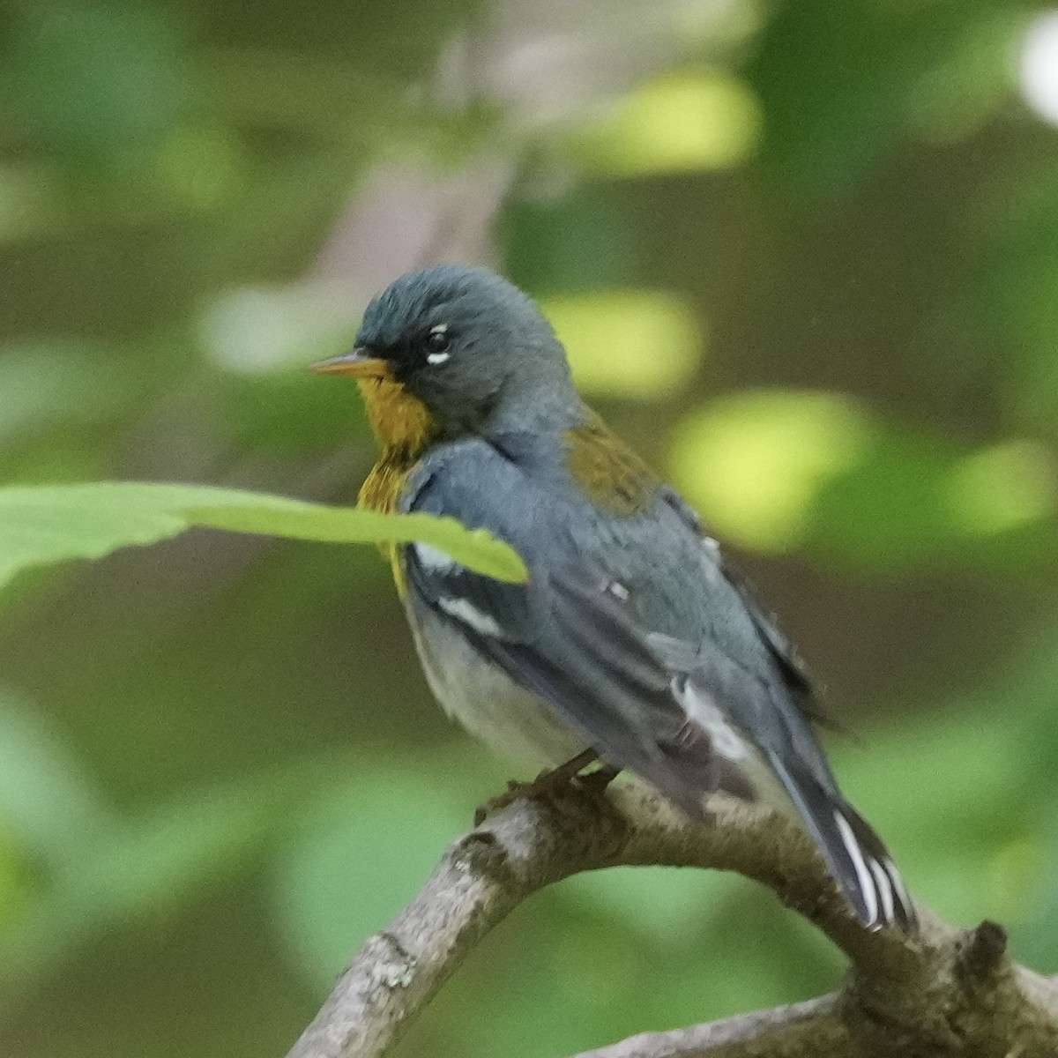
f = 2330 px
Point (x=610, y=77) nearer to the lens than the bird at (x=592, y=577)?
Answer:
nope
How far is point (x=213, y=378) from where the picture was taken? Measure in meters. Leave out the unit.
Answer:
0.311
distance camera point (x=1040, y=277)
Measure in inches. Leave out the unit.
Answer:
11.7
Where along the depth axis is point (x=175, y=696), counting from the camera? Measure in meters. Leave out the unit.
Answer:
0.368
